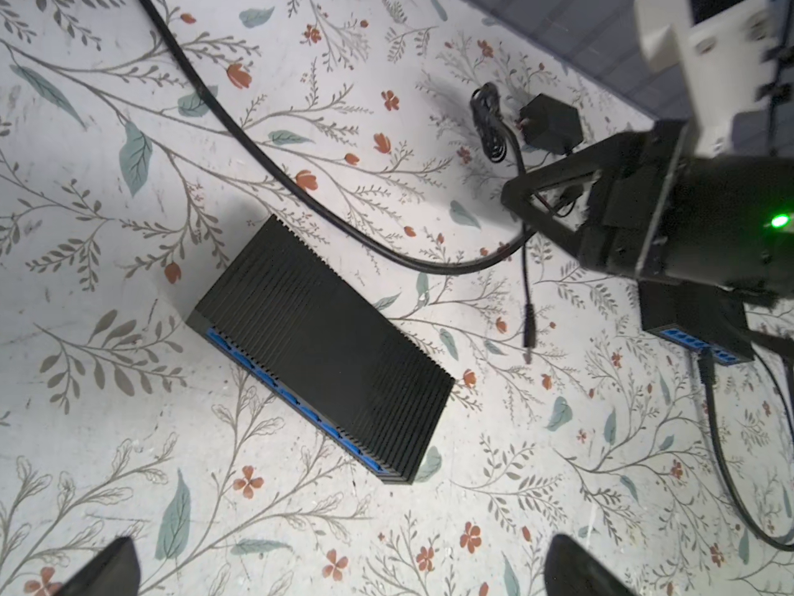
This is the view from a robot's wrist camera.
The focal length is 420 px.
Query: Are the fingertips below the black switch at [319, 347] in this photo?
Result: Yep.
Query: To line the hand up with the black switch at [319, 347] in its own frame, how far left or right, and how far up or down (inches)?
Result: It's 0.3 inches left and 0.9 inches down.
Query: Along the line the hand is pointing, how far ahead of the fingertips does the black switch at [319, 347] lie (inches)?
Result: 5.0 inches from the fingertips.
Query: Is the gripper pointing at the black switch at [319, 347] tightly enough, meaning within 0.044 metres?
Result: Yep
